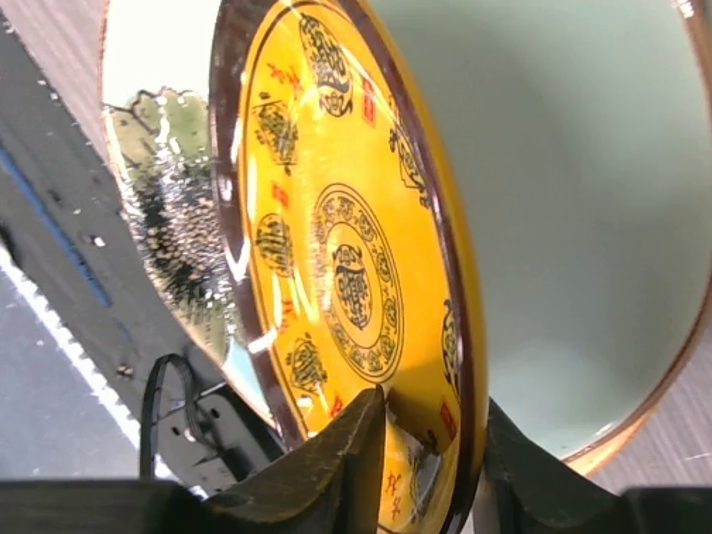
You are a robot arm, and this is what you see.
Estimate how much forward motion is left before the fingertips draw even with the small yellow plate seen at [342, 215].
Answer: 4.0 cm
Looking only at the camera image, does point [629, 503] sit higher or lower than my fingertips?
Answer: lower
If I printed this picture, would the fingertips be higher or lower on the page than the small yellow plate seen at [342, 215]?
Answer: lower
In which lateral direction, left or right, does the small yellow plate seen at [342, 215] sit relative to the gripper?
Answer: left
